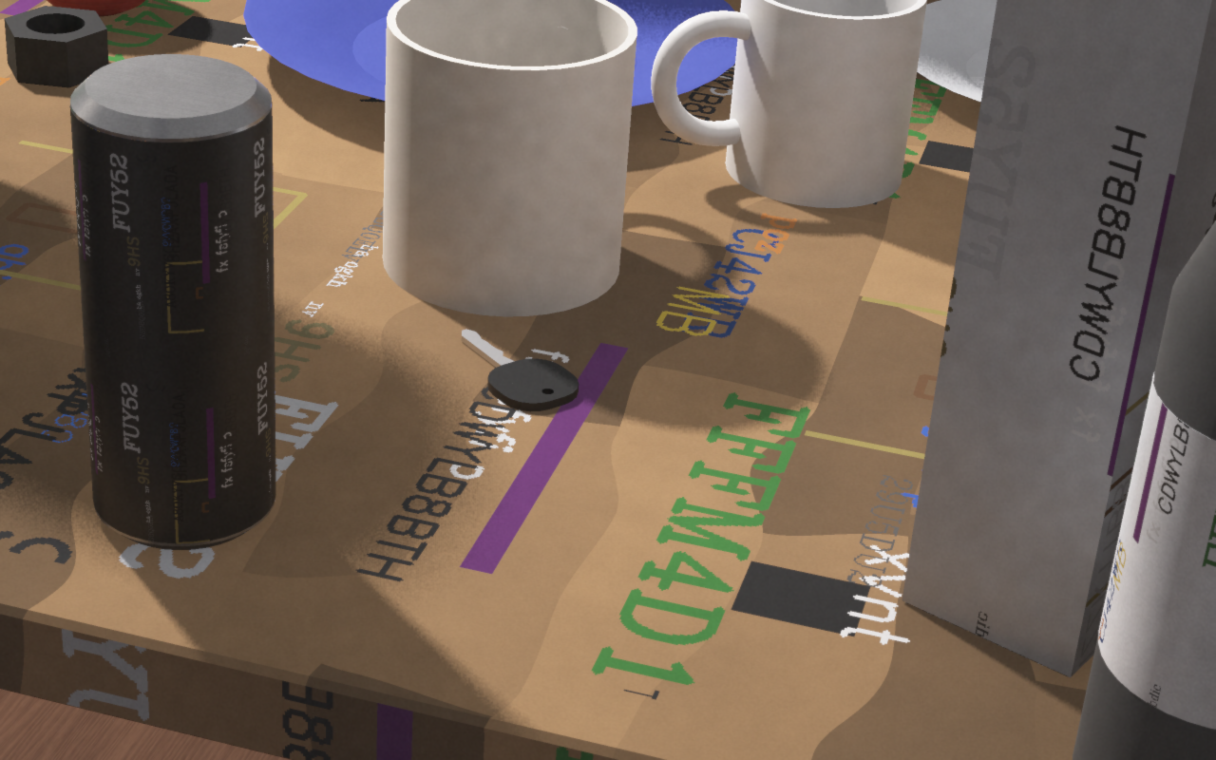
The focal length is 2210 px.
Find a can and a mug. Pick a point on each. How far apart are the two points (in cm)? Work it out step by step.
Can: at (177, 296), depth ≈ 59.2 cm
Mug: at (807, 96), depth ≈ 85.0 cm
Difference across the image ≈ 21.0 cm
Depth difference = 85.0 − 59.2 = 25.8 cm
Distance = √(difference across the image² + depth difference²) = √(21.0² + 25.8²) = 33.3 cm
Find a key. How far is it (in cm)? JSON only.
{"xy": [524, 378], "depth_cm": 73.1}
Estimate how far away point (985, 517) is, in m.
0.608
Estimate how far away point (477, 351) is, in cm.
74.9
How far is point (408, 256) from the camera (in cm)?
77.9
